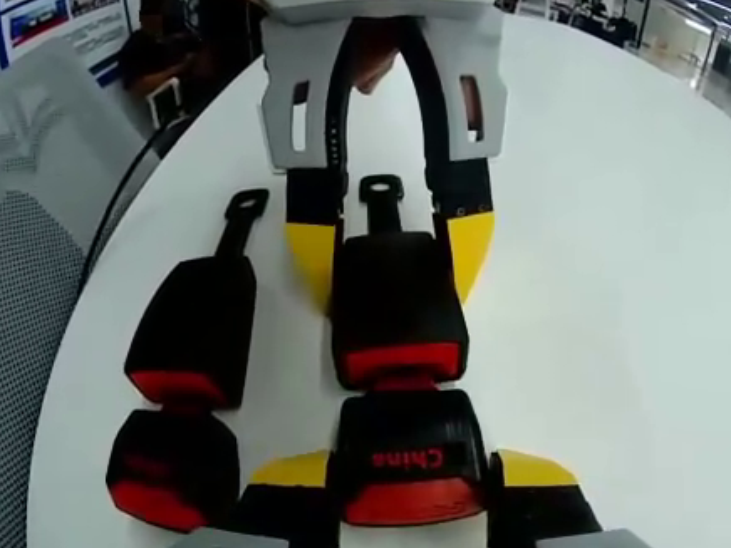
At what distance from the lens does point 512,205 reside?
229 millimetres

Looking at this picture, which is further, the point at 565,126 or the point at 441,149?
the point at 565,126

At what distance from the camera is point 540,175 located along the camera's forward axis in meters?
0.26

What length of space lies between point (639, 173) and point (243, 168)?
0.37 m

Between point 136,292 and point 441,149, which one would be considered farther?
point 136,292

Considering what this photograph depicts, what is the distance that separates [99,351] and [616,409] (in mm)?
279

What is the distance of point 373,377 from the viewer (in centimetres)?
13.2

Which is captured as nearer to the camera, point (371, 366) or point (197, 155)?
point (371, 366)

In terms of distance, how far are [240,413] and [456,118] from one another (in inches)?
5.95

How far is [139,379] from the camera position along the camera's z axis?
120mm

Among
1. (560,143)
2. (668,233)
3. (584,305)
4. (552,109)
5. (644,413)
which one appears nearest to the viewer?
(644,413)

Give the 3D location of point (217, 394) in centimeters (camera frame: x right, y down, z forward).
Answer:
(-5.8, 4.5, 12.4)

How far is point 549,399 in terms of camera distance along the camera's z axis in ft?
0.44

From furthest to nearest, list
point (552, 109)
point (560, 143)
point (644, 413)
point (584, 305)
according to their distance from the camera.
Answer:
point (552, 109) → point (560, 143) → point (584, 305) → point (644, 413)

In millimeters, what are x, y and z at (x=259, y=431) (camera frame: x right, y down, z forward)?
(-46, 65, 134)

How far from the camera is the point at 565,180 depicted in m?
0.25

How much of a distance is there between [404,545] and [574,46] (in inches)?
40.45

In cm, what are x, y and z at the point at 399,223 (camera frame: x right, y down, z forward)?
(1.9, -2.8, 19.7)

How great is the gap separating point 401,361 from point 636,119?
482 mm

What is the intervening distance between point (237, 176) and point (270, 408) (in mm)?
202

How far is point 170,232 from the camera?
0.23 m

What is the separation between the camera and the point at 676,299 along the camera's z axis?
0.544ft

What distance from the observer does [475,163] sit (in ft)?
0.45
